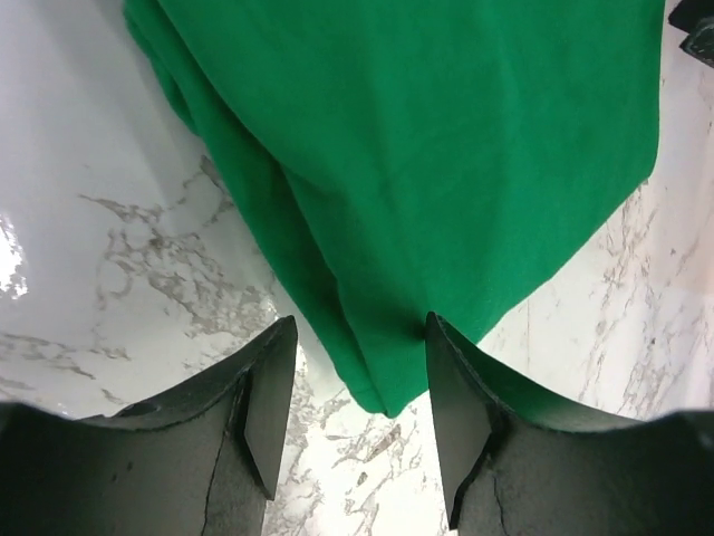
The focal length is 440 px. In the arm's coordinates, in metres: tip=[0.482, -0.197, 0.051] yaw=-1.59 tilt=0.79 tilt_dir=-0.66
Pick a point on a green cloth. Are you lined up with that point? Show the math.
Green cloth: pixel (417, 155)
Going straight down, the gripper lands at: (343, 315)
Gap right in the image ~ 0.026 m
Gap up in the image ~ 0.055 m
Image right, in the arm's axes = (cos(yaw), sin(yaw)) = (cos(-1.59), sin(-1.59)) = (-0.019, -1.000)
Image up, in the arm's axes = (-sin(yaw), cos(yaw)) = (1.000, -0.019)
Move = gap right * image right + gap up * image up = 0.026 * (-0.019, -1.000) + 0.055 * (1.000, -0.019) = (0.055, -0.027) m
Goal = tip + move = (0.482, -0.197) + (0.055, -0.027) = (0.537, -0.224) m
Distance to move = sqrt(0.055**2 + (-0.027)**2) = 0.061 m
Lined up (within 0.02 m)? 0.061 >= 0.02, so no
